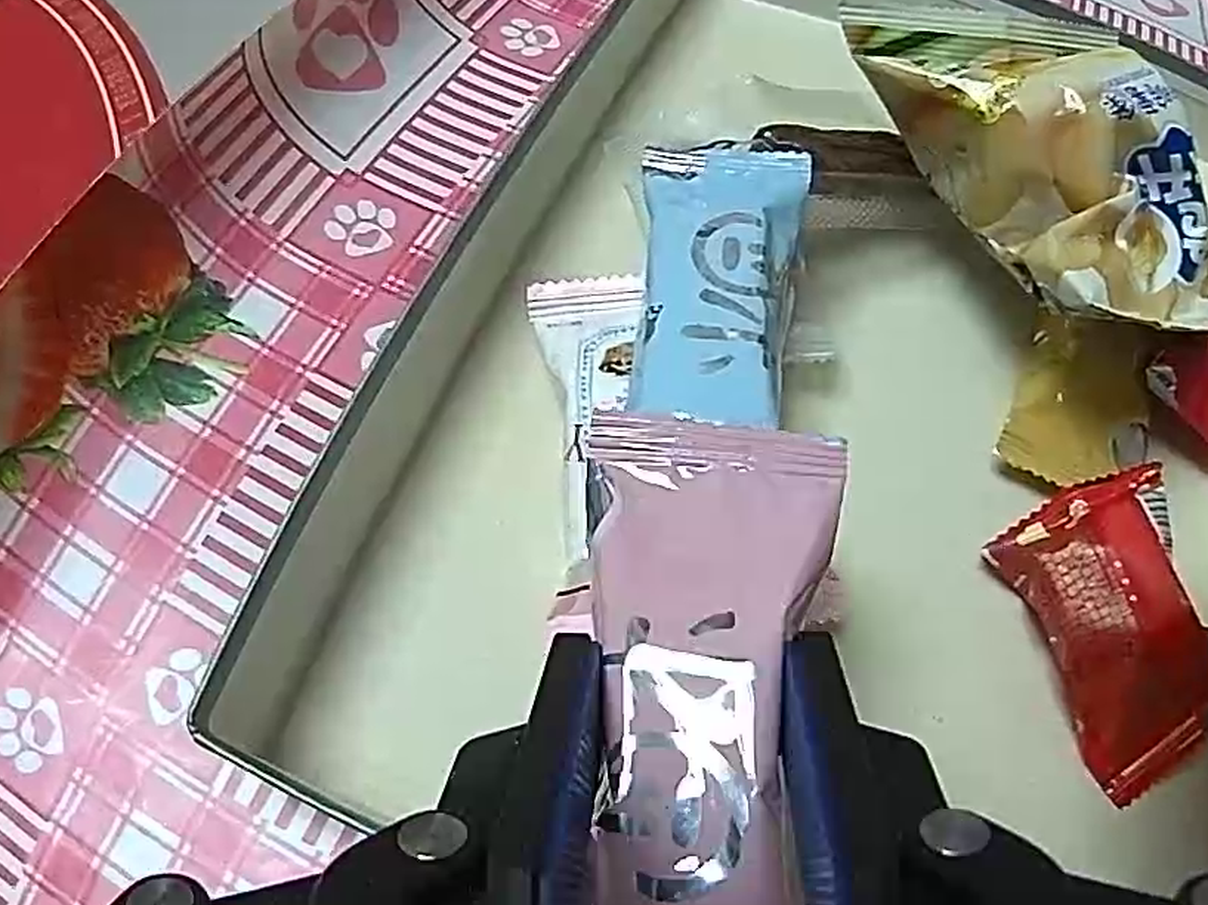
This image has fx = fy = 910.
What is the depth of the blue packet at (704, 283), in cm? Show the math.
Physical span ≈ 2.9 cm
Opposite edges: (644, 279), (790, 290)
Span in pixels = √((790 − 644)² + (290 − 279)²) = 146 px
Depth = focal length × physical span ÷ span in pixels = 910 × 2.9 ÷ 146 = 18.1 cm
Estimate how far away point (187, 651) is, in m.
0.166
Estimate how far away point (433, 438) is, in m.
0.198
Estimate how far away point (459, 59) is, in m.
0.258
